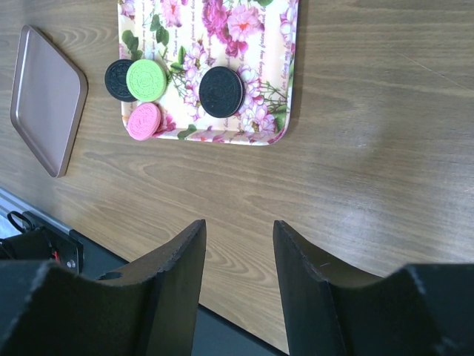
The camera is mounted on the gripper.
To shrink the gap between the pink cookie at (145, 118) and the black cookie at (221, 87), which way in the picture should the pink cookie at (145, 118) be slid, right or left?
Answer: right
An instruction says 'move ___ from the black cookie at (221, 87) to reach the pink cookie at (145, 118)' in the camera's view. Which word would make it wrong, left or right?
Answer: right
